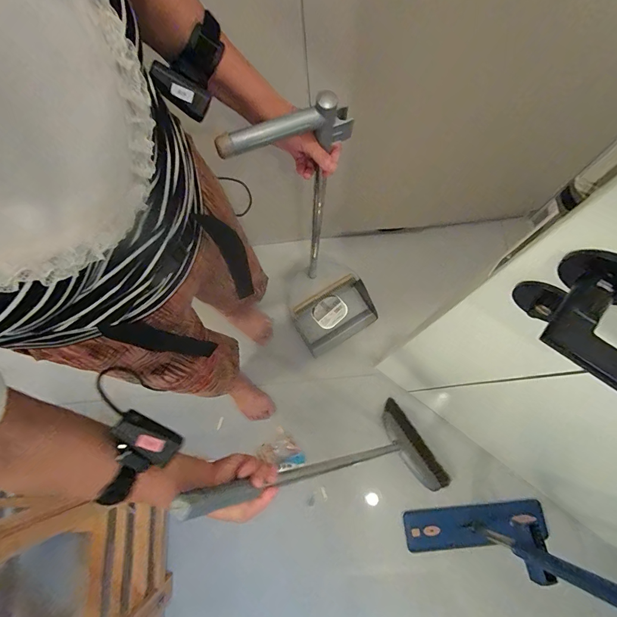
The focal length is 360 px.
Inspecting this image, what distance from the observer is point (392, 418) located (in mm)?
1161

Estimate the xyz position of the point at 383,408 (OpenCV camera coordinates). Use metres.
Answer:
(0.261, 0.346, 1.237)

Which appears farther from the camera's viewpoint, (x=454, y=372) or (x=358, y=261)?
(x=358, y=261)

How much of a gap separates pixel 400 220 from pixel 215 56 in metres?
0.916

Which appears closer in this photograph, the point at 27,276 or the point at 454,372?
the point at 27,276

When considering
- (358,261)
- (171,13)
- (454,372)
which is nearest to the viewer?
(171,13)

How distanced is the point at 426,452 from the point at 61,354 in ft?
3.539

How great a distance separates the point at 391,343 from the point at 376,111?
0.758 metres

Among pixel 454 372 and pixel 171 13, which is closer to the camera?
pixel 171 13

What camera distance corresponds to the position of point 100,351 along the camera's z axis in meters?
0.473

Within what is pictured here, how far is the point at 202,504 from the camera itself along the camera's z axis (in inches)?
15.68

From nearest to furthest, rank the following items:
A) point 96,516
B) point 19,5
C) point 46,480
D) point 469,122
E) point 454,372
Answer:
point 19,5 → point 46,480 → point 454,372 → point 469,122 → point 96,516

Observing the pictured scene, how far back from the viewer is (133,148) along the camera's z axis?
0.819 ft

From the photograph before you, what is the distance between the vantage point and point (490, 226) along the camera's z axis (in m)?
1.134

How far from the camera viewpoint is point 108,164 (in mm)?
236

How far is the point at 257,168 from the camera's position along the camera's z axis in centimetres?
95.6

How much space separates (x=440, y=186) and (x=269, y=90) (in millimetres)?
707

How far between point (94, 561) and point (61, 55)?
1398 millimetres

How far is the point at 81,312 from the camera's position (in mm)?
319

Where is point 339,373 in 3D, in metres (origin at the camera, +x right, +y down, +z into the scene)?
(0.115, 0.240, 1.311)

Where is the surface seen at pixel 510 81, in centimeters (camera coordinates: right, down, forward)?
(36.8, -41.4, 65.1)

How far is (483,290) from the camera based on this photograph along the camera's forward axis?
37.5 cm

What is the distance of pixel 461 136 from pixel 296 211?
49.6 centimetres
